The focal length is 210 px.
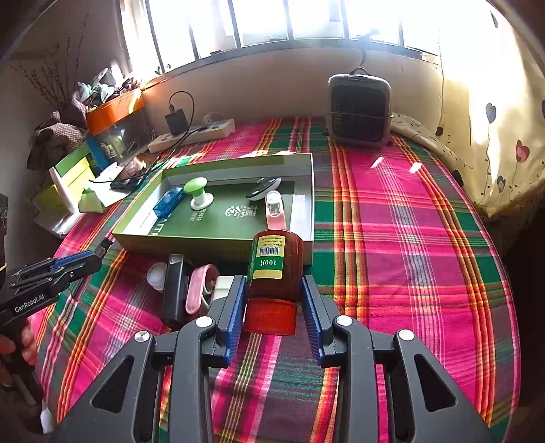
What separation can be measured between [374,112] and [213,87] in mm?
449

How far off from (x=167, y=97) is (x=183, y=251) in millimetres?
610

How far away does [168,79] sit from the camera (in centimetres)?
48.3

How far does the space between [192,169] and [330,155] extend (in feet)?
0.738

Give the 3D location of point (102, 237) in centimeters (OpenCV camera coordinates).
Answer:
(-28.7, 1.5, 27.1)

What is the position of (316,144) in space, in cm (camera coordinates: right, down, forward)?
(8.5, -15.7, 36.4)

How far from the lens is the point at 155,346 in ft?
0.212

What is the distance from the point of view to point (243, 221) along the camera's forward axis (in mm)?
239

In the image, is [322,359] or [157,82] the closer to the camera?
[322,359]

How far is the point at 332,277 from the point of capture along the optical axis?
17.4cm

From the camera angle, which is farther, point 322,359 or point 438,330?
point 438,330

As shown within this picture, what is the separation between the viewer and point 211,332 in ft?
0.245

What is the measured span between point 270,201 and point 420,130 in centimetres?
41.9

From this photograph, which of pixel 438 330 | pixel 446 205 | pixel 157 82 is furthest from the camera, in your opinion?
pixel 157 82

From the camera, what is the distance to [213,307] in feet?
0.294

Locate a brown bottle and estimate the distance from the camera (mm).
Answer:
(275,269), 106 mm

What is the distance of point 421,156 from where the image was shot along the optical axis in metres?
0.302

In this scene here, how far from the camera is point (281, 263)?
4.25 inches
